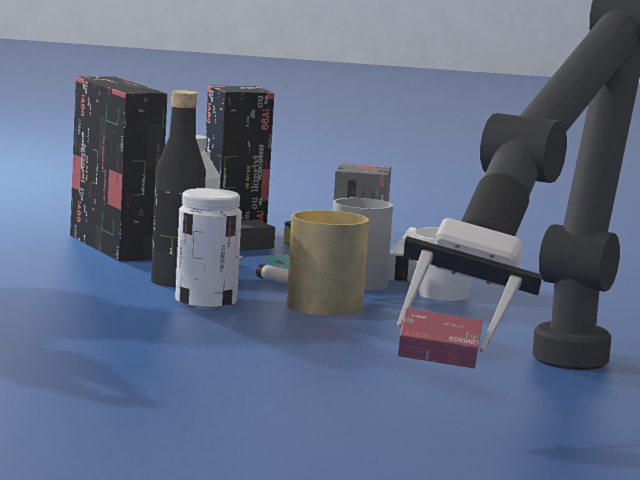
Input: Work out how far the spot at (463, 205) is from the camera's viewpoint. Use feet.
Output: 9.7
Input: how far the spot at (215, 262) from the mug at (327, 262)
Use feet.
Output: 0.4
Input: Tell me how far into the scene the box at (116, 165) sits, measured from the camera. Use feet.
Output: 7.9
